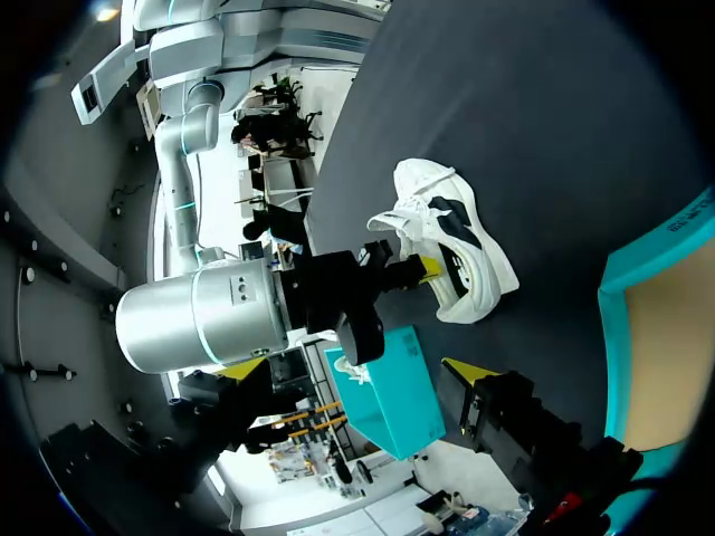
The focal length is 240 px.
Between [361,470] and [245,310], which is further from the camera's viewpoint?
[361,470]

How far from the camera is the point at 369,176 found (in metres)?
0.566

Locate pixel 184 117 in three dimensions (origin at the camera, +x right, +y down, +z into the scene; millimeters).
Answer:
(-455, -417, 400)

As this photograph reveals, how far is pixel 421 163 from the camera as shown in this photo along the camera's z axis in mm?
337

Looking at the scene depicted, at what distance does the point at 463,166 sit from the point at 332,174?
0.555 meters

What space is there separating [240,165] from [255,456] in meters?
4.817

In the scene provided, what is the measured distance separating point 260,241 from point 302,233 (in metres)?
1.162

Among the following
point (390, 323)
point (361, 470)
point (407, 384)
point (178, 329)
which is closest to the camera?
point (178, 329)

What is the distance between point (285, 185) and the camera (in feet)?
12.640

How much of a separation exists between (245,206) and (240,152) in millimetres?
1340

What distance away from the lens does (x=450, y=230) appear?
0.284 meters

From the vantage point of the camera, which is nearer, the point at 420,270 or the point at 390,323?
the point at 420,270

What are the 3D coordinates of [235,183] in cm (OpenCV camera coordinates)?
(-209.5, -157.5, 352.8)

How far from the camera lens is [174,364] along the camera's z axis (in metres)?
0.170

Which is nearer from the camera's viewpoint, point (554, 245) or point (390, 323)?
point (554, 245)

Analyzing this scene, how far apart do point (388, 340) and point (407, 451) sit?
273 mm

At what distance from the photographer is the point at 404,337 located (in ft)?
1.650

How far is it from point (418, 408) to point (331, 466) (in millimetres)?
2941

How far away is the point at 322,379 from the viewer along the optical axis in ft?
10.051

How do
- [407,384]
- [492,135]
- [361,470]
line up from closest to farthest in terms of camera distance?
[492,135] → [407,384] → [361,470]

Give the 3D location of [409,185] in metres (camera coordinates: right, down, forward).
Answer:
(0.084, -0.136, 0.342)

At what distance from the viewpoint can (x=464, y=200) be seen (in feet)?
0.997

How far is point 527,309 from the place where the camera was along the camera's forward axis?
25.9cm
